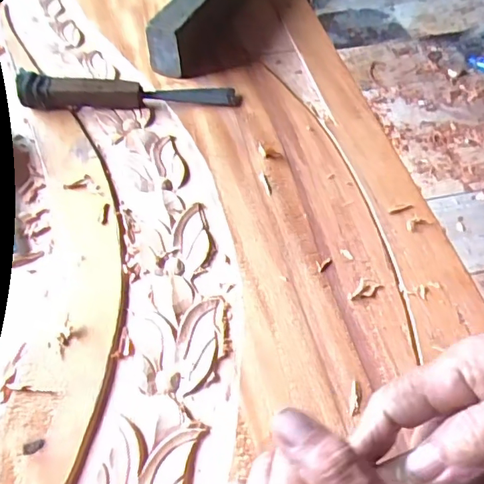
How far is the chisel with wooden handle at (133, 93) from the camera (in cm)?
53.5
